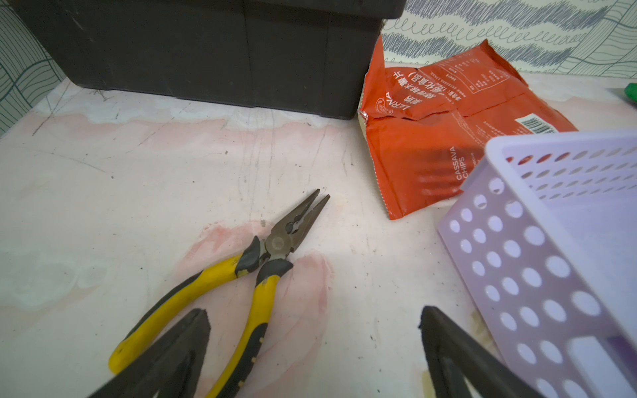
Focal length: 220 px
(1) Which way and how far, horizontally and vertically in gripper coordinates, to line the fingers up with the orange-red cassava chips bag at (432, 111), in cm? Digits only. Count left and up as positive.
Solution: (-12.8, 5.3)
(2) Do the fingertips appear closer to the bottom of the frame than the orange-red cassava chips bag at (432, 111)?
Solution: yes
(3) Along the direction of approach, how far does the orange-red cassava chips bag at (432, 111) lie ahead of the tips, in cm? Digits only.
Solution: 19.2
